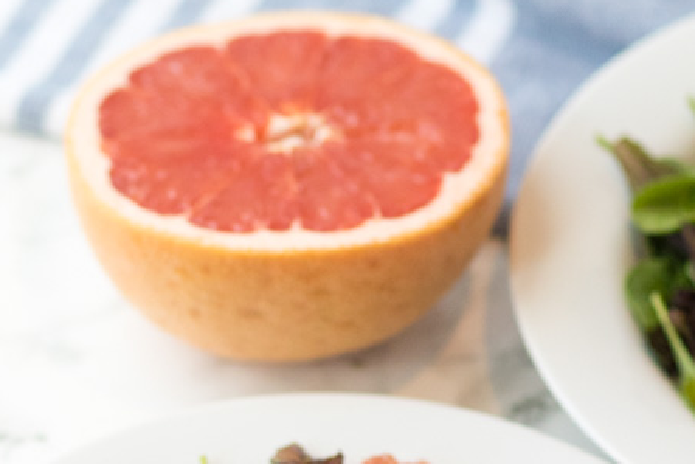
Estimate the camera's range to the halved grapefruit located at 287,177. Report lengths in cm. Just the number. 50.1
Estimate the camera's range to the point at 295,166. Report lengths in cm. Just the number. 50.5
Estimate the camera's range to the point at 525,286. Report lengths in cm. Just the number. 51.8
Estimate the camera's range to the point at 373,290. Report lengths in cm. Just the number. 49.9
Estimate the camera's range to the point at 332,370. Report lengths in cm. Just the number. 55.0
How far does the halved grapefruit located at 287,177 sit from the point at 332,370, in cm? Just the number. 6.9
